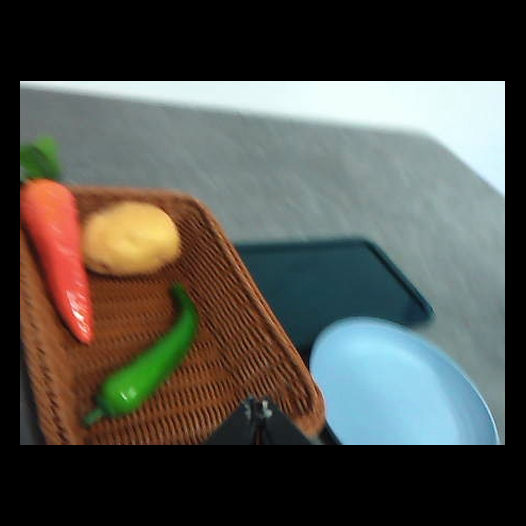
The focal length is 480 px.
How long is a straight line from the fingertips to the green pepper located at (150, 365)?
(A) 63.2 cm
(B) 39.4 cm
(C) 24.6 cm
C
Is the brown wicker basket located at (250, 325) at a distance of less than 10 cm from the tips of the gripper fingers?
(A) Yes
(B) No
B
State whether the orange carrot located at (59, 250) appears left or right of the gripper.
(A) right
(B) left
B
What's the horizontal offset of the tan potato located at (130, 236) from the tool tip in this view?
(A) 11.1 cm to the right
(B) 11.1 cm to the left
B
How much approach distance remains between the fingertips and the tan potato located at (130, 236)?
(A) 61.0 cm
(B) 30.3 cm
B
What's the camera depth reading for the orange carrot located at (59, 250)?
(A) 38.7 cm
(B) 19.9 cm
A
